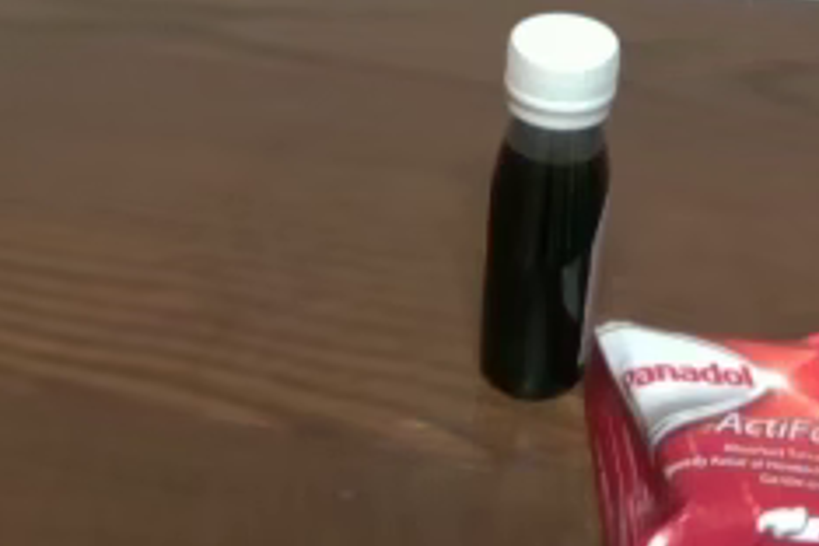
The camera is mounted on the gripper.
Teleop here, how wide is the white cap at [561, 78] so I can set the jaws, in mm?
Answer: 28
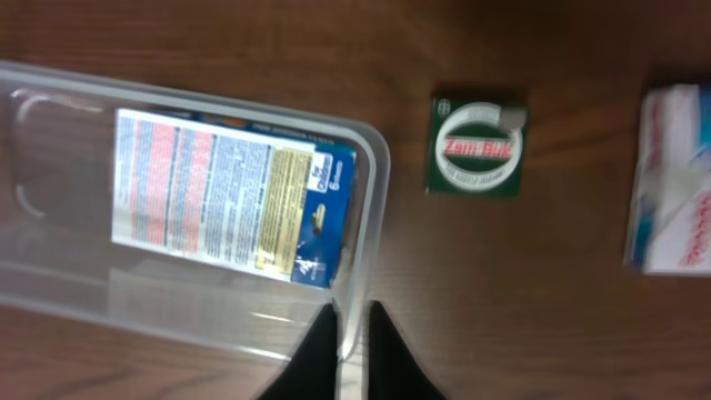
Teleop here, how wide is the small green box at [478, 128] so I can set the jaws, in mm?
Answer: 62
